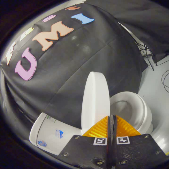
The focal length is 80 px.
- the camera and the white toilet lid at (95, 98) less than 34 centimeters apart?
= yes
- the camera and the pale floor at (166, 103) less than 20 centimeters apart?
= no
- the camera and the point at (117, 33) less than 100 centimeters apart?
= yes
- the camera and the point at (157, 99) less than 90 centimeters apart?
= yes
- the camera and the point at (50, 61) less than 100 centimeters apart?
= yes
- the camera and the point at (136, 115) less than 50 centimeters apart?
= yes
